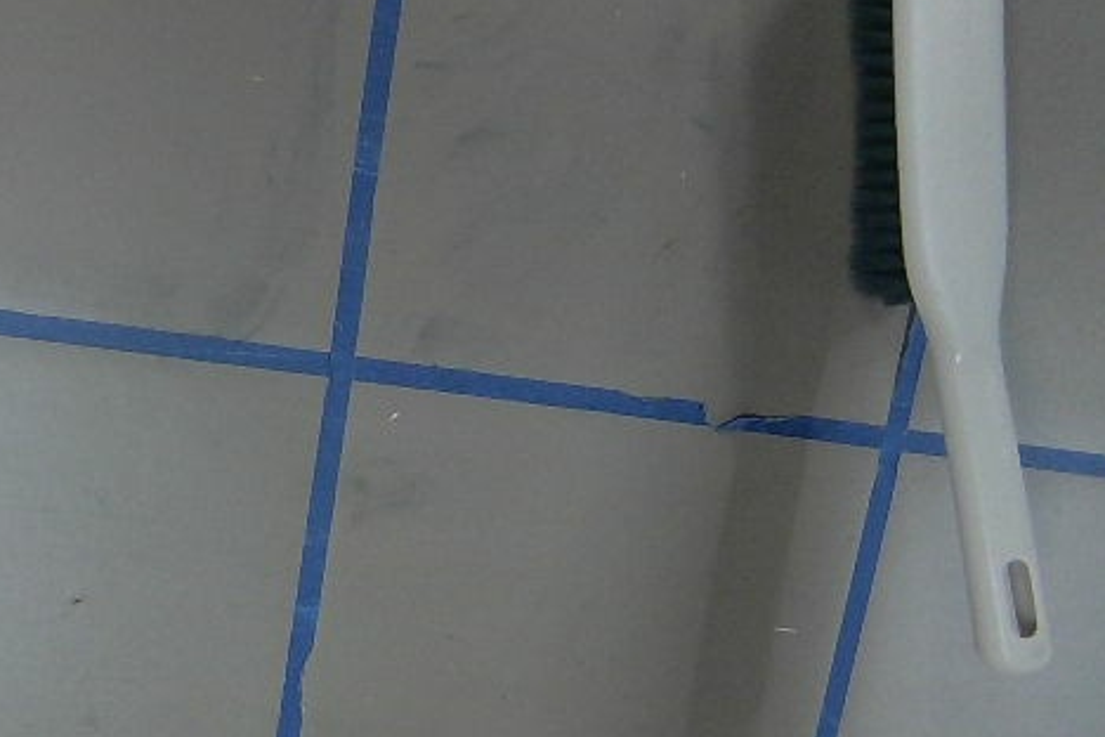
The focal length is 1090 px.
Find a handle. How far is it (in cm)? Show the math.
Pixel: (1011, 627)
Endpoints: (966, 347), (1018, 672)
Size in pixels = √((1018 − 966)² + (672 − 347)²) = 329 px
Real size ≈ 11.9 cm
Distance = focal length × real size / size in pixels = 1090 × 11.9 / 329 = 39.4 cm
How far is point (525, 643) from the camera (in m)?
0.468
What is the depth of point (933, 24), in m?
0.389
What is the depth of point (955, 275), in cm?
40.3
